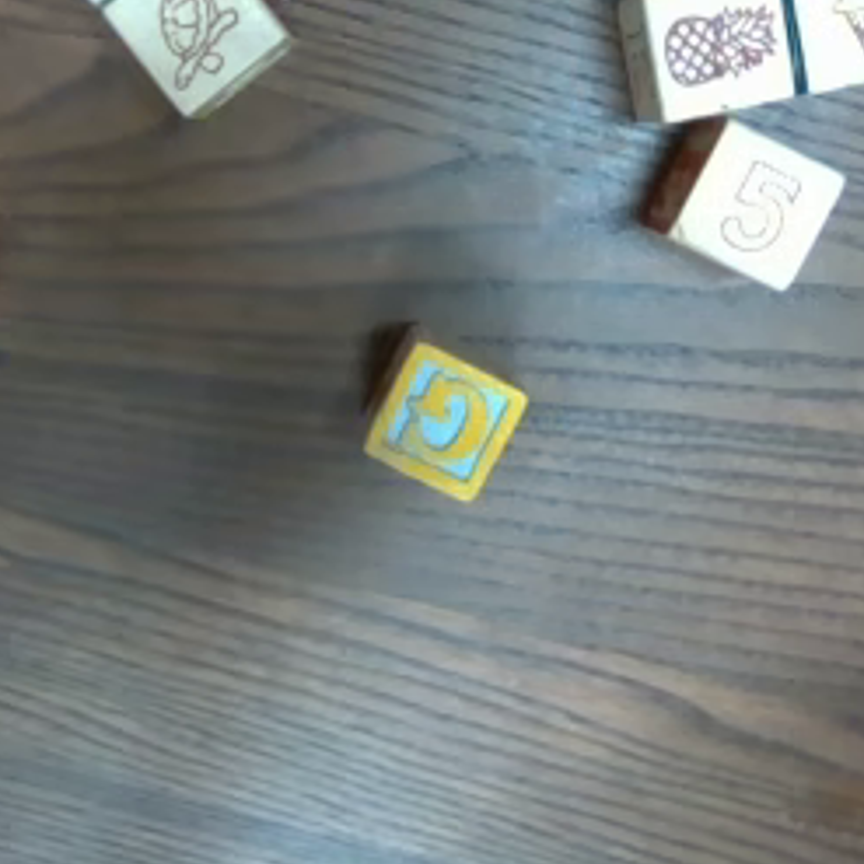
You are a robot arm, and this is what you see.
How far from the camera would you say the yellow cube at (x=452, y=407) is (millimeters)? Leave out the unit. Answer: 265
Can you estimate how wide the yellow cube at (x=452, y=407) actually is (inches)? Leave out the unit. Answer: 1.3
